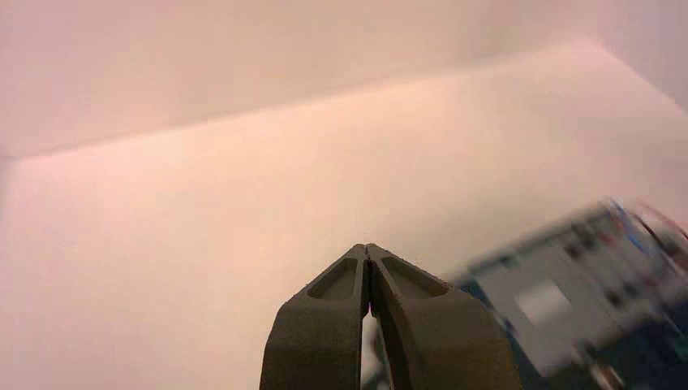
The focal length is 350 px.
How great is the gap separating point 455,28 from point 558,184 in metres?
0.279

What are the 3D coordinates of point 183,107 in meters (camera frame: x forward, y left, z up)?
(0.493, 0.224, 0.124)

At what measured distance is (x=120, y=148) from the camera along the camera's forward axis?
19.58 inches

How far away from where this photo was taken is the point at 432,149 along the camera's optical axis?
1.682 feet

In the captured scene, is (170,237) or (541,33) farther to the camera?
(541,33)

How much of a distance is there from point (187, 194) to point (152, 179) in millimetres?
59

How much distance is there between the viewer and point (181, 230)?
422mm

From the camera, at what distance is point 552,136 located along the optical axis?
1.749 ft

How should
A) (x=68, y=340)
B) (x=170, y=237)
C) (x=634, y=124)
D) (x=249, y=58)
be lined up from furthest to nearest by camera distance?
(x=634, y=124), (x=249, y=58), (x=170, y=237), (x=68, y=340)

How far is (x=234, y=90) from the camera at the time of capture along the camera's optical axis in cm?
49.8

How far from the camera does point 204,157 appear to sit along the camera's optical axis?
49.3cm

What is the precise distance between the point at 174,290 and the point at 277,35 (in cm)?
33.4

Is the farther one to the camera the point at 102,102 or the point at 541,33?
the point at 541,33

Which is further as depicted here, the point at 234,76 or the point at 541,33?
the point at 541,33

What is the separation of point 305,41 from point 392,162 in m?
0.203

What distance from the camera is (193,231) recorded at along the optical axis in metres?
0.422

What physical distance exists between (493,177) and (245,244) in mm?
341

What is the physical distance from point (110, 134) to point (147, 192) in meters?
0.114

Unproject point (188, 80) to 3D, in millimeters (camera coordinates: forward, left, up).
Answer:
(467, 206, 153)

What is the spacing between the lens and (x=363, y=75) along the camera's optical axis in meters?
0.549

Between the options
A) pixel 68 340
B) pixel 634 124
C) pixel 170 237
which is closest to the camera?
pixel 68 340

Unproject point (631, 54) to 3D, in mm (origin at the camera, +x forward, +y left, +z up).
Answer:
(634, -527, 257)

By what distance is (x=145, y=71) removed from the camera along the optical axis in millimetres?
438
